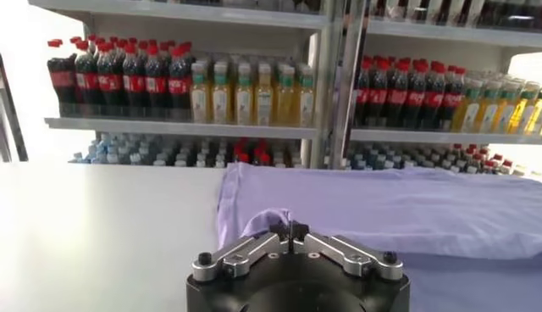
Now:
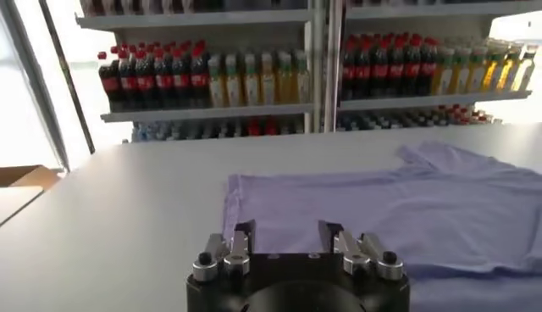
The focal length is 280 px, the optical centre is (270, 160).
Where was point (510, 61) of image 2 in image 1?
[540, 101]
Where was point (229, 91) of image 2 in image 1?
[215, 104]
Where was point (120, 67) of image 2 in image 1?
[77, 60]
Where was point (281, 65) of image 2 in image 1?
[281, 79]
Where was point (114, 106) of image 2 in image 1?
[65, 108]
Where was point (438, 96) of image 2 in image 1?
[459, 133]
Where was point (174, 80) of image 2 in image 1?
[146, 84]
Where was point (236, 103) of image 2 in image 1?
[223, 119]
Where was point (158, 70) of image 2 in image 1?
[127, 69]
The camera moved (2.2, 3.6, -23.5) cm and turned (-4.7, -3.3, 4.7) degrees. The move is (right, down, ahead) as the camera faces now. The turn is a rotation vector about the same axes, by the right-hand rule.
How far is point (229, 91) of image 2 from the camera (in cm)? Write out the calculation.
Match in image 1: (215, 104)
Lens distortion: small
With the camera's turn undone = (215, 104) rotated by (4.7, 3.3, -4.7) degrees = (225, 85)
Disparity in y = 85 - 91 = -6 px, too small to triangulate
Depth by eye ≈ 116.1 cm
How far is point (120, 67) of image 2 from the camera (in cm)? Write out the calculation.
Match in image 1: (77, 60)
Lens distortion: small
With the camera's turn undone = (77, 60) rotated by (4.7, 3.3, -4.7) degrees = (86, 53)
Disparity in x = 86 - 120 = -34 px
Pixels from centre = 86 - 270 = -184 px
Depth = (focal length × move right - pixels from centre × move ahead) / disparity = (280 × 2.2 - (-184) × (-23.5)) / (-34) = (616 - 4324) / (-34) = -3708 / (-34) = 109.1 cm
